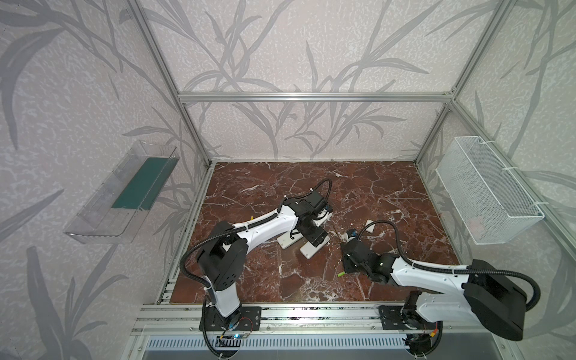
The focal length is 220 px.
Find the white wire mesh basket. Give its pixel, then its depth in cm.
(490, 209), 78.9 cm
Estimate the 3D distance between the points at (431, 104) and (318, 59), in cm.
57.2
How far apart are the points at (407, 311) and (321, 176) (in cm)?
70.1
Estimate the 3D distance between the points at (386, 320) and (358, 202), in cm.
49.7
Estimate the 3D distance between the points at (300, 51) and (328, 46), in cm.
10.9
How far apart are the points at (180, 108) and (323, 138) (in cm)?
69.7
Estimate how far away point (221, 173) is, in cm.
120.2
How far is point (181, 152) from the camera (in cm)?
104.7
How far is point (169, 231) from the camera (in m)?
0.955
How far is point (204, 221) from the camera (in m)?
1.008
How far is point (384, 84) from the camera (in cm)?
95.8
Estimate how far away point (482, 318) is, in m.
0.445
